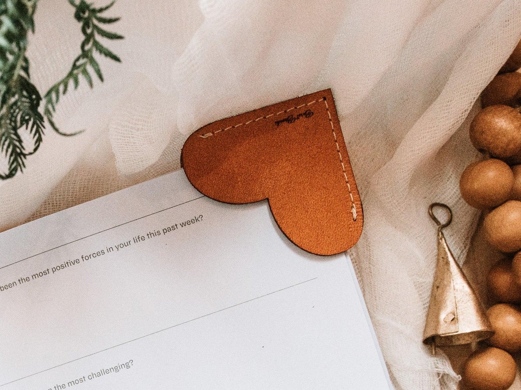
the tan suede heart at 284,169 depth (from camera) = 29cm.
the surface at 377,96 distance to camera = 30cm.
depth at the surface at 397,282 = 31cm.
the surface at 205,44 z distance from camera = 26cm.
depth reading for the surface at 282,342 = 30cm.
d(the surface at 377,96, the tan suede heart at 284,169) = 4cm.
